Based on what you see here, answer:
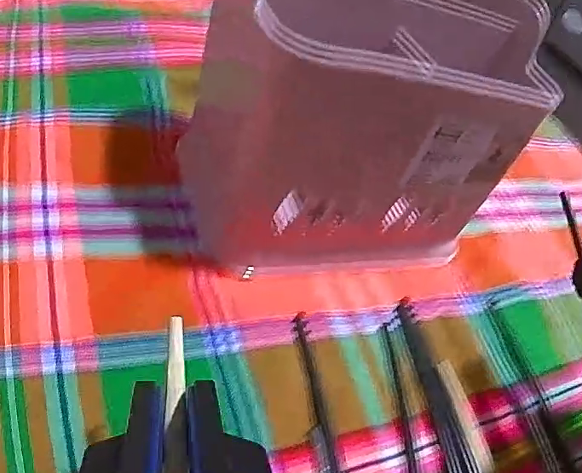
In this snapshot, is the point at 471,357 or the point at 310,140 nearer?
the point at 310,140

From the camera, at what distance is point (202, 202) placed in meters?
0.237

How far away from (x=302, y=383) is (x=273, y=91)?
0.111 metres

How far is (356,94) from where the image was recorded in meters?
0.175

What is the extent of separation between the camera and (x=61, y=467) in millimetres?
148

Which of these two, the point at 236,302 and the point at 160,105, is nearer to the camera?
the point at 236,302

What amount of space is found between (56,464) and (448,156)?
19.3 cm

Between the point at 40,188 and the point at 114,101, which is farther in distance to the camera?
the point at 114,101

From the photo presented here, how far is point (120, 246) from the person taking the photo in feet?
0.701

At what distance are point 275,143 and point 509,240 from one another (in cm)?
19.8

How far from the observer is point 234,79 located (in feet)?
0.642

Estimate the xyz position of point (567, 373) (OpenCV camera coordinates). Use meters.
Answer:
(0.158, 0.072, 0.257)

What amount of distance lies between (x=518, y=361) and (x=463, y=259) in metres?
0.066

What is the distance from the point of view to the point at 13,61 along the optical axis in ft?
0.888

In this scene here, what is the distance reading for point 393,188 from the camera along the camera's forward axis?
0.736 ft

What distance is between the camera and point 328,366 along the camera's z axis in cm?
21.1

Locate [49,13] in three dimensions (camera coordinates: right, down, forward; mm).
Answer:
(-165, -165, 324)

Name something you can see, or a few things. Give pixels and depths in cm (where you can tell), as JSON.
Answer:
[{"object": "pink divided utensil basket", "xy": [364, 126], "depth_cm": 18.9}, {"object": "pale wooden chopstick", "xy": [176, 356]}]
